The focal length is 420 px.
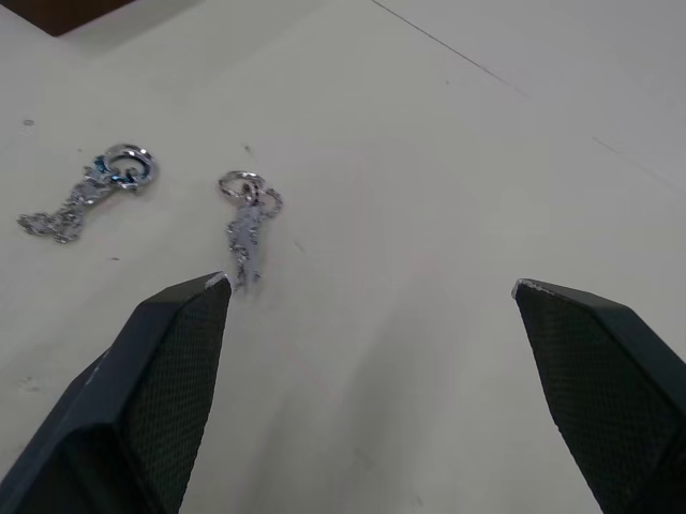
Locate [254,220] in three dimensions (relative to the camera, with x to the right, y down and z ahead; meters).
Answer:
(-0.035, -0.014, 0.169)

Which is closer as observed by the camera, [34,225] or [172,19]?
[34,225]

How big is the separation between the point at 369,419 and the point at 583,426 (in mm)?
80

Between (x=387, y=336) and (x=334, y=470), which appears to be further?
(x=387, y=336)

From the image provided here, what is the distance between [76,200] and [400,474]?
150mm

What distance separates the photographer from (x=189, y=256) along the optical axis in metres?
0.156

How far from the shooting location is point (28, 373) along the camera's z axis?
12.4 centimetres

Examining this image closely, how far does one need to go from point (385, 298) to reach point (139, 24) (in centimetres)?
19.0

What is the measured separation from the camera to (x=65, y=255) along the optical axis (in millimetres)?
144

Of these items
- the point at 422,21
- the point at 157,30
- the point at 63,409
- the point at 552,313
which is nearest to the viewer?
the point at 63,409

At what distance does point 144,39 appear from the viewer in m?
0.209

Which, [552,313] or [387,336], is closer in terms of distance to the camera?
[552,313]

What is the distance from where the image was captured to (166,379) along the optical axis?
0.213 ft

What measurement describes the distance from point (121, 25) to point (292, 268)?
161 mm

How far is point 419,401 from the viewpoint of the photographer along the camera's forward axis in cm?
14.8

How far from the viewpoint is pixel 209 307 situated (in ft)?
0.277

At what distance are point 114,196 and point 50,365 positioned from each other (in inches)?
2.59

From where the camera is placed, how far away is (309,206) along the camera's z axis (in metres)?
0.182

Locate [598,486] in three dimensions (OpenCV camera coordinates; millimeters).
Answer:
(44, 40, 72)

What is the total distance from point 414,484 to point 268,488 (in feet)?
0.153

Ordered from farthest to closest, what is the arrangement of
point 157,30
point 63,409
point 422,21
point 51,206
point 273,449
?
point 422,21 > point 157,30 > point 51,206 > point 273,449 > point 63,409

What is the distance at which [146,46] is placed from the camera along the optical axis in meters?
0.207

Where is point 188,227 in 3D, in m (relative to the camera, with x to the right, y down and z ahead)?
(-0.060, -0.011, 0.162)
